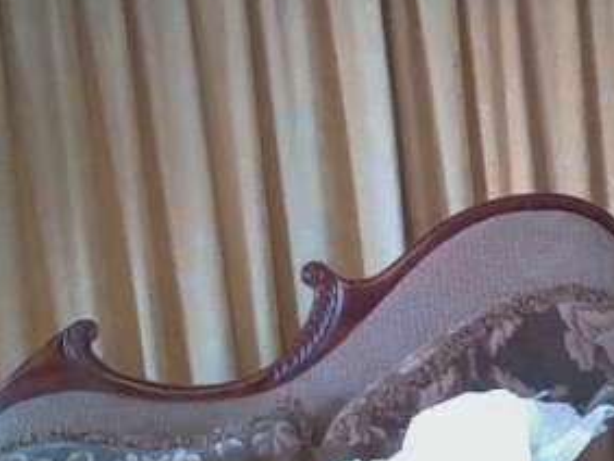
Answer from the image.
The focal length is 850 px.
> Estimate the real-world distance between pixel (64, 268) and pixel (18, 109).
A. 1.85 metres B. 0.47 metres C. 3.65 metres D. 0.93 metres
B
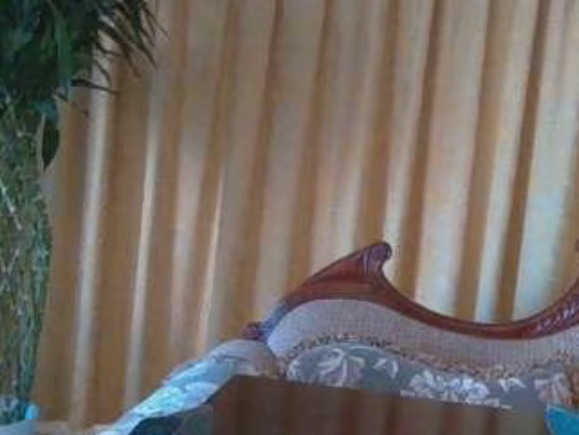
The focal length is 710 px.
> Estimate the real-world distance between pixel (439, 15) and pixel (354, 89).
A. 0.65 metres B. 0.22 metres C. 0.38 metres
C
